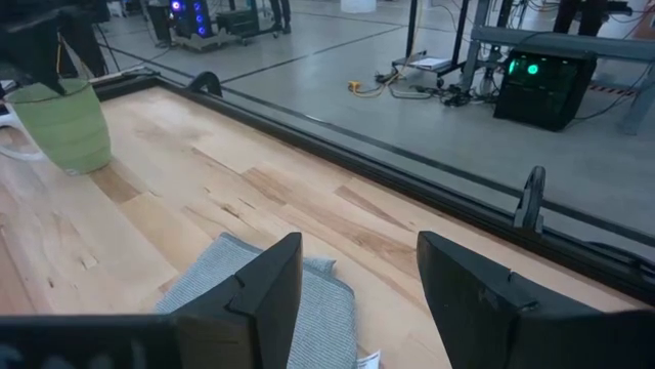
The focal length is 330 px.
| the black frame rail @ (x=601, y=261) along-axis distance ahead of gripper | 5in. |
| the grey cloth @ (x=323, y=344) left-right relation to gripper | Left. |
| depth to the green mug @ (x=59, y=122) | 15in. |
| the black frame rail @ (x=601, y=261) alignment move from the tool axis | Right 8in and down 4in. |
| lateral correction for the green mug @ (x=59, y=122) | Left. |
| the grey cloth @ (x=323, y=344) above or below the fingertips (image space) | Below. |
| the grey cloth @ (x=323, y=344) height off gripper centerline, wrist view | Down 5in. |
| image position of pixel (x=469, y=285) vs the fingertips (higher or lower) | Lower. |
